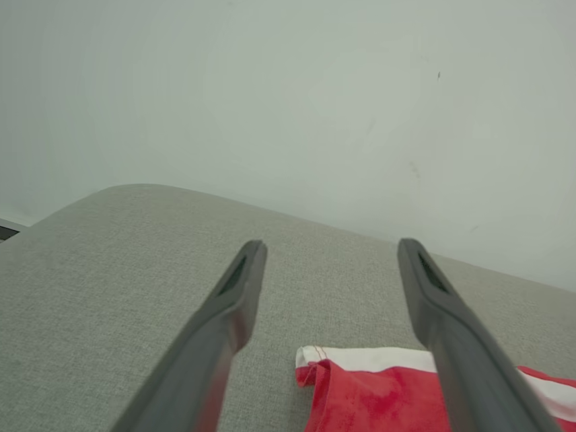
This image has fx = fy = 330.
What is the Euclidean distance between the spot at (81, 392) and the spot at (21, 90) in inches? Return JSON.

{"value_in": 26.7}

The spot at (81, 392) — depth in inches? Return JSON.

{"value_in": 8.4}

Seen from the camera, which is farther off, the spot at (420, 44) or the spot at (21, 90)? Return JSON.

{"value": "spot at (21, 90)"}

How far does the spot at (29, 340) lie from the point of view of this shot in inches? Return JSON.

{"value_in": 9.3}

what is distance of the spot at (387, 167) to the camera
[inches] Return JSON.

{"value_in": 22.7}

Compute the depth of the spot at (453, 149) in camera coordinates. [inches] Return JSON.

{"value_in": 21.4}

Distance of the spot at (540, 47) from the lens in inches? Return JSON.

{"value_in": 17.8}

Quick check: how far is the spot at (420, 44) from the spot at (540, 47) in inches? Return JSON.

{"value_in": 7.3}

